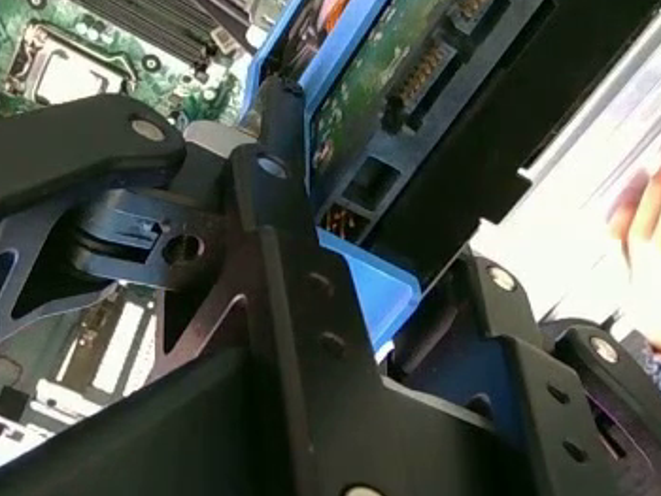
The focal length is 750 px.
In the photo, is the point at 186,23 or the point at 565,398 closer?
the point at 565,398

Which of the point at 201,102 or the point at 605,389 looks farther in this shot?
the point at 201,102

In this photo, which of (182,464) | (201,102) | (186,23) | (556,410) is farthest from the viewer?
(201,102)

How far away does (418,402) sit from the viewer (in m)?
0.094

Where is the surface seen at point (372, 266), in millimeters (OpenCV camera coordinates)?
(7, 3, 121)

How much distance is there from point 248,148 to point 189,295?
1.01 inches

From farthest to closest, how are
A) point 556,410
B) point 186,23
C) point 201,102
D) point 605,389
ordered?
1. point 201,102
2. point 186,23
3. point 605,389
4. point 556,410

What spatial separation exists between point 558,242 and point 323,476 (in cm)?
48.2

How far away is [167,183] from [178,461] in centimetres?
5.3

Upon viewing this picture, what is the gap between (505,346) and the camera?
4.13 inches

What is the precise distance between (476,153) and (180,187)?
0.046 meters

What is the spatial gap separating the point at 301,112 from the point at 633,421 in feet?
0.260

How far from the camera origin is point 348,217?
4.95 inches

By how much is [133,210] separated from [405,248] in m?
0.045

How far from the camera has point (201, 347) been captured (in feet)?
0.329

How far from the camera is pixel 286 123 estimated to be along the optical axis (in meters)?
0.138

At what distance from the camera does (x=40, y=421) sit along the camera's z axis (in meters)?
0.418

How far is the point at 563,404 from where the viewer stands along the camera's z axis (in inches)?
3.81

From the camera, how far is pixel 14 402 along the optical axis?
39.9 centimetres

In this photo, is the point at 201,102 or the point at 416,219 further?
the point at 201,102

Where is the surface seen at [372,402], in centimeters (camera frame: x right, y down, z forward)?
(0.4, 1.6, 7.9)

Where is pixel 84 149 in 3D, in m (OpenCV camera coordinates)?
(-0.033, -0.013, 0.097)

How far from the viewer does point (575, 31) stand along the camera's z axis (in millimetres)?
105
